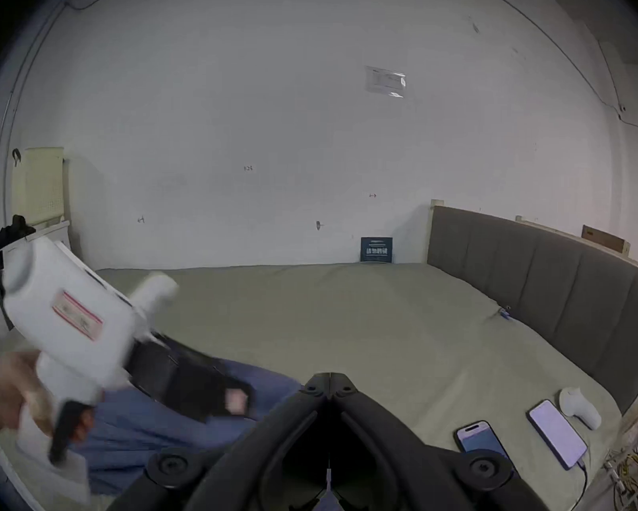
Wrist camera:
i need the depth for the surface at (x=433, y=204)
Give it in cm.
106.8 centimetres
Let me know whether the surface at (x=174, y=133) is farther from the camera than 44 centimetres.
Yes
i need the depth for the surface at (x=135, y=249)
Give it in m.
1.031 metres
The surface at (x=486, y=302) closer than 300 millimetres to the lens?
No
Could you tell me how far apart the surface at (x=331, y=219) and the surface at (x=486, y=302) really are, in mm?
781 millimetres
